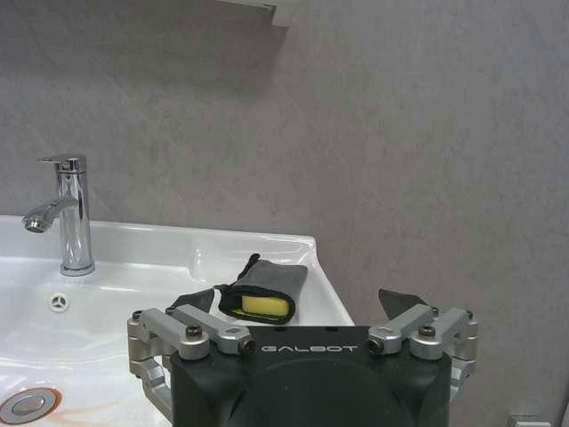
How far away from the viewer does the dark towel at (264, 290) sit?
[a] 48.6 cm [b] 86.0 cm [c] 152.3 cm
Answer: a
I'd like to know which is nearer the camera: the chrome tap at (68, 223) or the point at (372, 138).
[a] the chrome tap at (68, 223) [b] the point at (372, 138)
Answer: a
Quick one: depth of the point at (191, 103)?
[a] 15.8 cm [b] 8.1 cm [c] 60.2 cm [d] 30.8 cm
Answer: c
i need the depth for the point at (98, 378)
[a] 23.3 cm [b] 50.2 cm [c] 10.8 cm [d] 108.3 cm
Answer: b
